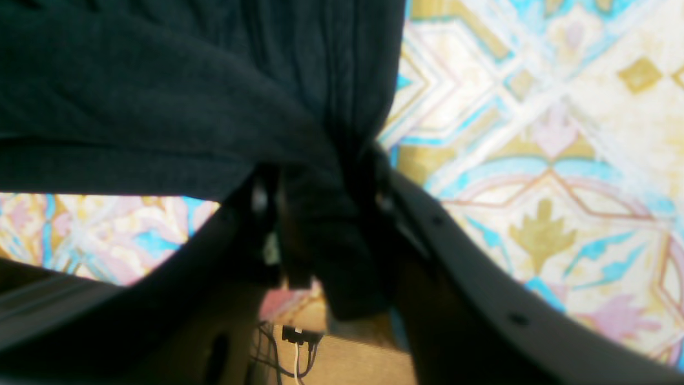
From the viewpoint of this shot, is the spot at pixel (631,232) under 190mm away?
yes

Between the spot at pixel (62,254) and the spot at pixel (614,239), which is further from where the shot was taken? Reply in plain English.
Between the spot at pixel (614,239) and the spot at pixel (62,254), the object deeper in the scene is the spot at pixel (62,254).

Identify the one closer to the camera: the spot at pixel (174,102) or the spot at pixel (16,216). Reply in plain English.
Of the spot at pixel (174,102) and the spot at pixel (16,216), the camera is closer to the spot at pixel (174,102).

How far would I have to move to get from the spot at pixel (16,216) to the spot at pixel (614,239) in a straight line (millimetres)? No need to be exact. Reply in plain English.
The spot at pixel (614,239) lies at a distance from the spot at pixel (16,216) of about 249mm.

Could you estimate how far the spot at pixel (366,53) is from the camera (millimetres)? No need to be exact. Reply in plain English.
The spot at pixel (366,53) appears at a camera distance of 107mm.

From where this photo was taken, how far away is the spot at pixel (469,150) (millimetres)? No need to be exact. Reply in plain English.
The camera's distance to the spot at pixel (469,150) comes out to 110mm.

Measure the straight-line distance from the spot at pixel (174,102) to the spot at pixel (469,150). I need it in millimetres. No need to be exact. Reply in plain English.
Measured point to point, the spot at pixel (174,102) and the spot at pixel (469,150) are 103mm apart.

